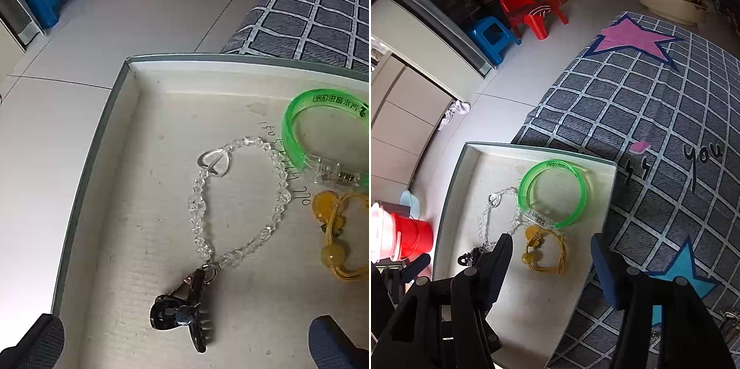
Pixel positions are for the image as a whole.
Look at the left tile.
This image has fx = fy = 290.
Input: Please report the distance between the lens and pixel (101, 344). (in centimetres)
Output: I'd estimate 14.5 cm.
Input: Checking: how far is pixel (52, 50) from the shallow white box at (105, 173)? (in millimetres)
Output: It's about 1278 mm.
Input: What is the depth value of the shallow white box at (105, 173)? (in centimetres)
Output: 17.2 cm or so.
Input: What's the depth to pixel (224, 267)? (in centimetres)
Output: Somewhere near 15.1 cm.
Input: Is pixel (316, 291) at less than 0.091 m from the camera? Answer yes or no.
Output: no
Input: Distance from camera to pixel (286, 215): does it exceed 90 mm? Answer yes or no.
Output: yes
